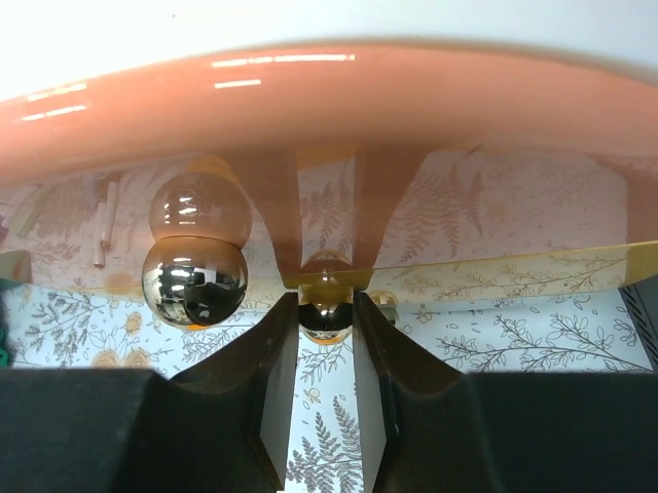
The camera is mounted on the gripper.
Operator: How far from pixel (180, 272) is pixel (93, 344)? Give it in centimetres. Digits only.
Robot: 37.0
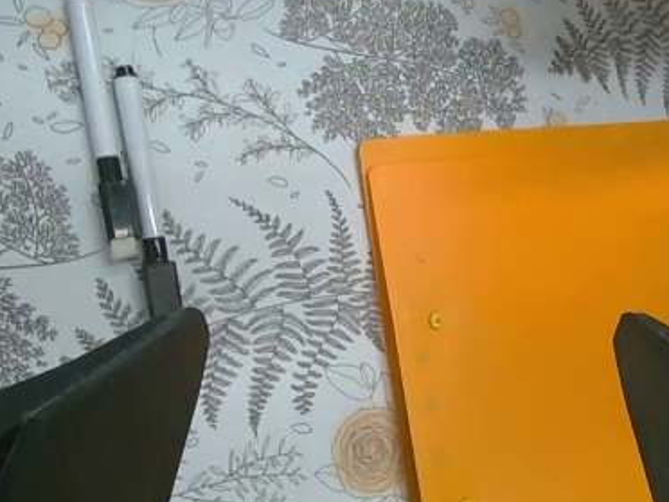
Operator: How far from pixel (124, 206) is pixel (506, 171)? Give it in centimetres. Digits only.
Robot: 18.0
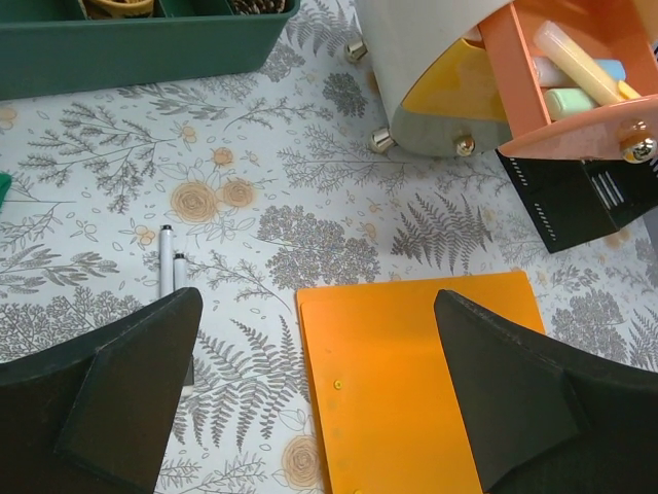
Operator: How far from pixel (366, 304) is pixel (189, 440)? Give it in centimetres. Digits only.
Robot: 19.2
